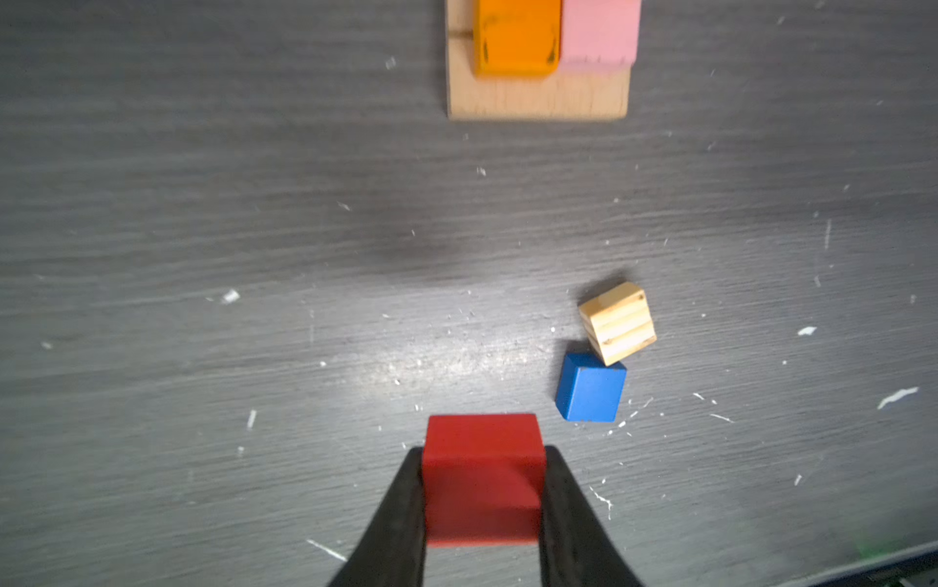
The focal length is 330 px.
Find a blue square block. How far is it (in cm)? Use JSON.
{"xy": [591, 386], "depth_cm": 16.9}
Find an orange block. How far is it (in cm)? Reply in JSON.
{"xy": [516, 35], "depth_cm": 11.2}
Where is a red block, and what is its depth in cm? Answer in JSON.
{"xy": [483, 467], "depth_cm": 8.0}
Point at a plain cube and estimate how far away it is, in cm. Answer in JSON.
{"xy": [601, 23], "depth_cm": 11.5}
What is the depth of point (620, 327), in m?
0.16
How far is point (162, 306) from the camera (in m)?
0.14
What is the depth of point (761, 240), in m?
0.18
